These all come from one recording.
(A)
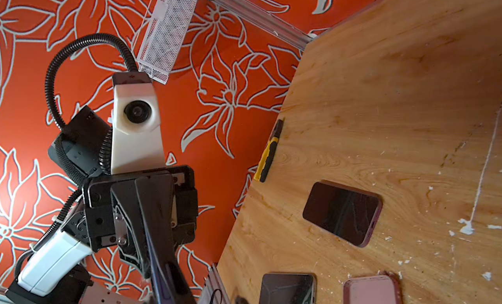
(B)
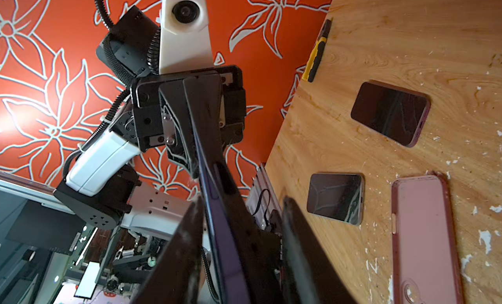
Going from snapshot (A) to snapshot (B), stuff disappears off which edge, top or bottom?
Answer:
top
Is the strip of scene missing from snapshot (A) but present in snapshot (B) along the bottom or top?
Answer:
bottom
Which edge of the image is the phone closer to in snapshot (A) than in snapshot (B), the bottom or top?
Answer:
bottom
